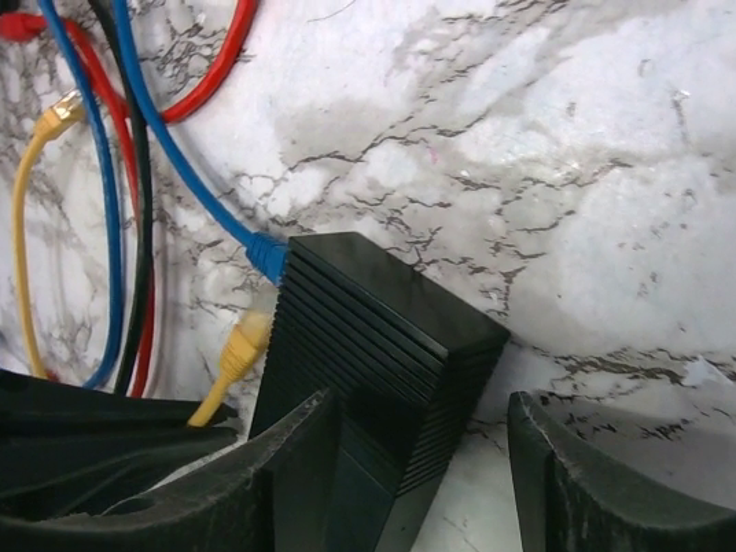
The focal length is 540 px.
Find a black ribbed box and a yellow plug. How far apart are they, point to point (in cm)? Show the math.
Black ribbed box: pixel (367, 330), depth: about 14.5 cm
Yellow plug: pixel (245, 346), depth: about 18.9 cm
Gap in the image plane: about 5.0 cm
Depth gap = 18.9 - 14.5 = 4.4 cm
Straight-line distance = sqrt(gap in the image plane^2 + depth gap^2) = sqrt(5.0^2 + 4.4^2) = 6.7 cm
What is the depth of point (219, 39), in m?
0.210
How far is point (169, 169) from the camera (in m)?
0.246
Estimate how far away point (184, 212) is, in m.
0.244
